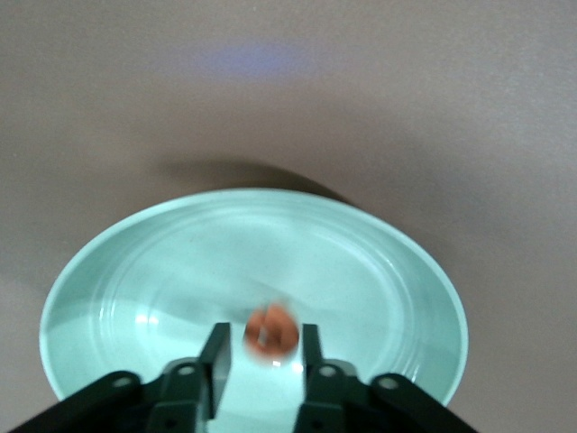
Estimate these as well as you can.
As the crow flies, the green plate at (135, 271) to the orange letter at (271, 335) is 6.8 cm.
Of the spot at (223, 42) and the green plate at (135, 271), the lower depth value goes to the spot at (223, 42).
The distance of the spot at (325, 68) from the spot at (347, 224) is about 6.1 cm.
Measured from the camera, the orange letter at (271, 335) is 15.5 cm away.
The 3D distance between the spot at (223, 42) and the spot at (392, 413) comes to 13.3 cm.
